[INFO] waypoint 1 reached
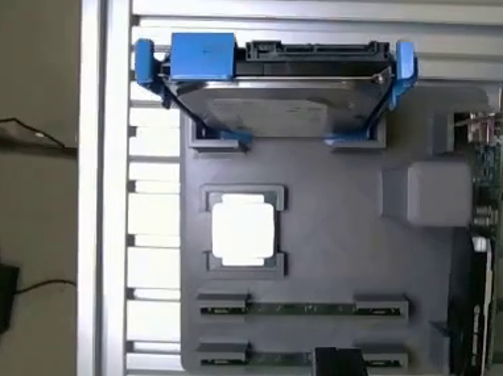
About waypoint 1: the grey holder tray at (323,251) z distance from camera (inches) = 14.3
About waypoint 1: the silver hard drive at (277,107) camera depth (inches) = 10.4
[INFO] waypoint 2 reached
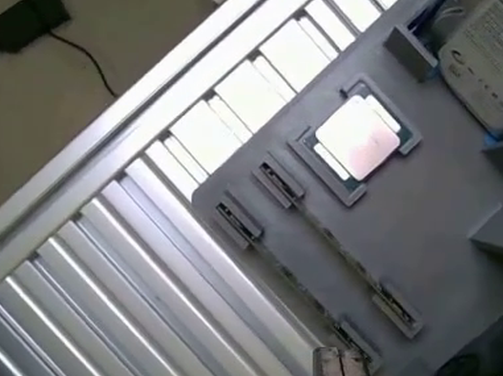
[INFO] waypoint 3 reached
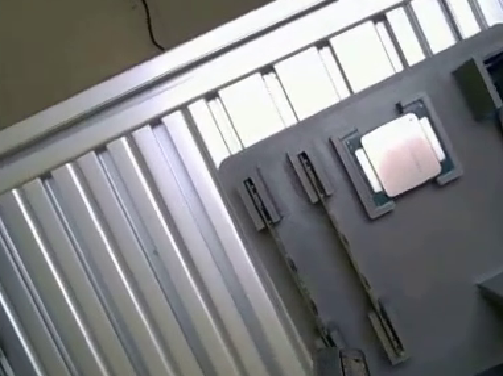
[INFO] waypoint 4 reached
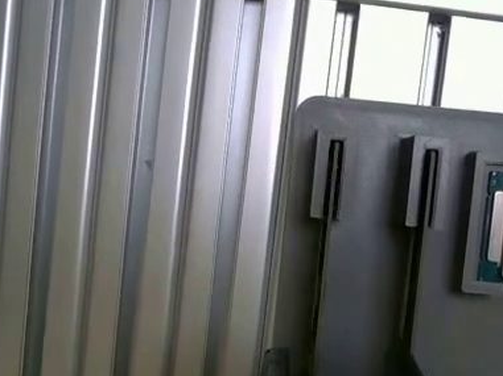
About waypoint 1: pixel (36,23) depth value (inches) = 50.9
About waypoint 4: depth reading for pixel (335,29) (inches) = 8.9
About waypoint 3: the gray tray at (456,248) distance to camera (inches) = 12.5
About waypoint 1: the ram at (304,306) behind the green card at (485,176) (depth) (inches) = 2.9
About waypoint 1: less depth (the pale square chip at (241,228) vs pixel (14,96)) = pale square chip at (241,228)
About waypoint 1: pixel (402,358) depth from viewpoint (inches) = 13.2
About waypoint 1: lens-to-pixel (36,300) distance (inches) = 49.9
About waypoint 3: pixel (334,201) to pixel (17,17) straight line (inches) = 45.0
